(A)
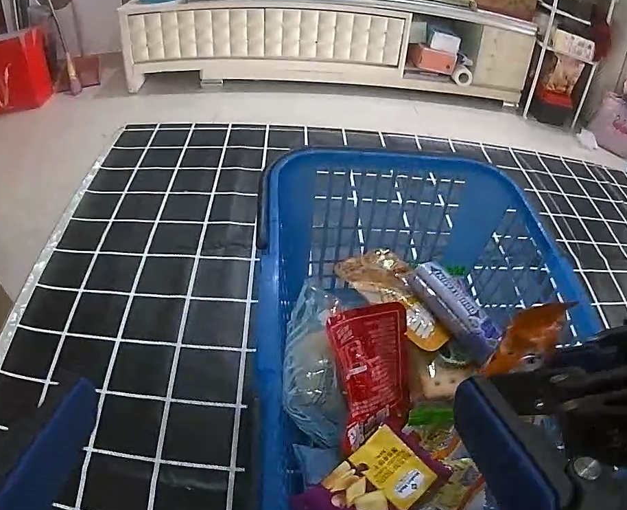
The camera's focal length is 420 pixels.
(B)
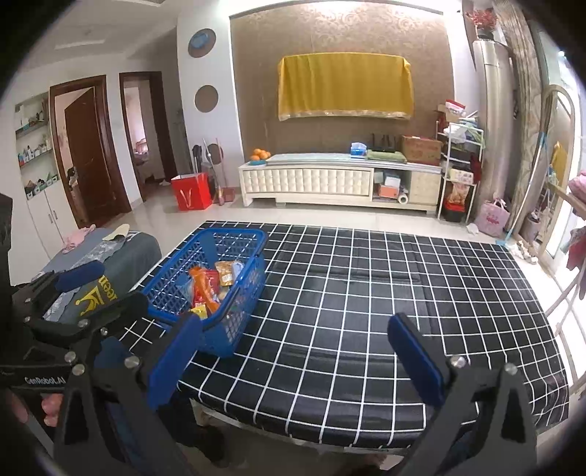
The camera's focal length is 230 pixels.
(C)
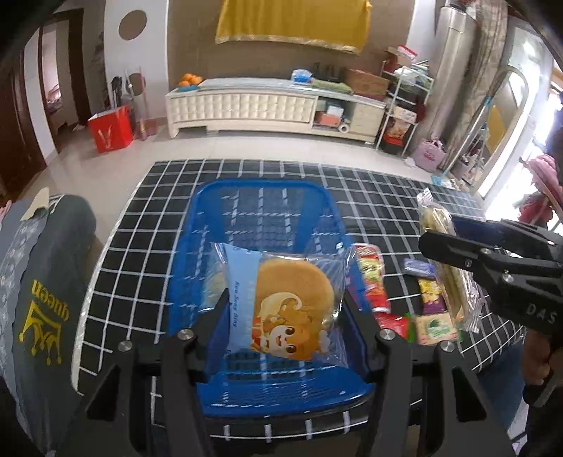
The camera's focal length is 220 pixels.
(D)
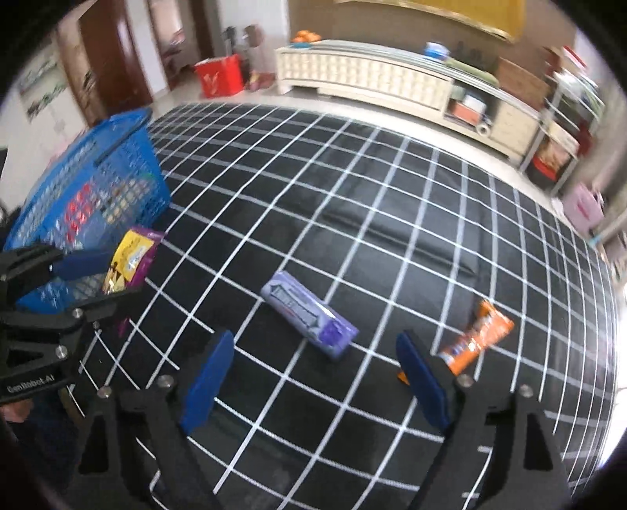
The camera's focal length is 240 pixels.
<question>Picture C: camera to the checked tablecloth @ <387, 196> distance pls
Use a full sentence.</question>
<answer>In camera coordinates, the checked tablecloth @ <387, 196> has a depth of 0.508 meters.</answer>
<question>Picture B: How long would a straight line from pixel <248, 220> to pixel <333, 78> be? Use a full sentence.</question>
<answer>Taking depth into account, pixel <248, 220> and pixel <333, 78> are 1.430 meters apart.</answer>
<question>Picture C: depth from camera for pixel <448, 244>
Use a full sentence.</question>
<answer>Looking through the camera, pixel <448, 244> is about 0.101 meters away.</answer>
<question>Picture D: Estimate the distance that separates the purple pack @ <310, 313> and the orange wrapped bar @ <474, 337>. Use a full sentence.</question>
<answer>The orange wrapped bar @ <474, 337> lies at a distance from the purple pack @ <310, 313> of about 0.132 meters.</answer>
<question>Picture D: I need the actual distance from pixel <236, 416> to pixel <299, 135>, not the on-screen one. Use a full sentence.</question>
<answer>The distance from pixel <236, 416> to pixel <299, 135> is 0.368 meters.</answer>
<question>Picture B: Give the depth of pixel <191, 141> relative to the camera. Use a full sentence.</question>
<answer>The camera depth at pixel <191, 141> is 2.117 meters.</answer>
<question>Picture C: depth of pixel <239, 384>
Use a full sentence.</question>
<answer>Along the camera's viewing axis, pixel <239, 384> is 0.224 meters out.</answer>
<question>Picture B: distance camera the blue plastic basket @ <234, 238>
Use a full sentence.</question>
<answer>Looking through the camera, the blue plastic basket @ <234, 238> is about 0.492 meters away.</answer>
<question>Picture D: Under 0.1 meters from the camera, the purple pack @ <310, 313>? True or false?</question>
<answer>False.</answer>
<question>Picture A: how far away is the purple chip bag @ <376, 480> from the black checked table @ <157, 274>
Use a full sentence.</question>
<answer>The distance from the black checked table @ <157, 274> to the purple chip bag @ <376, 480> is 0.252 meters.</answer>
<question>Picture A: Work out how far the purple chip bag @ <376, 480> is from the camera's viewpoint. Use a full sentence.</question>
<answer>The distance from the camera to the purple chip bag @ <376, 480> comes out to 0.208 meters.</answer>
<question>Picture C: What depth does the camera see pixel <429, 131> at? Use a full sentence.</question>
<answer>Along the camera's viewing axis, pixel <429, 131> is 1.469 meters out.</answer>
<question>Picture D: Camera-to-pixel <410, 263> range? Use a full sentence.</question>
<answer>Pixel <410, 263> has a depth from the camera of 0.216 meters.</answer>
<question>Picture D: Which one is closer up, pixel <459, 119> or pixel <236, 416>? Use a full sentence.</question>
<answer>Between pixel <459, 119> and pixel <236, 416>, the one that comes first in depth is pixel <236, 416>.</answer>
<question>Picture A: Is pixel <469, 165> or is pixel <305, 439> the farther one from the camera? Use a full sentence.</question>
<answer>Between pixel <469, 165> and pixel <305, 439>, the greater distance from the camera belongs to pixel <469, 165>.</answer>
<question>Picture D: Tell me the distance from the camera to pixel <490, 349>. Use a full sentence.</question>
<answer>In camera coordinates, pixel <490, 349> has a depth of 0.169 meters.</answer>
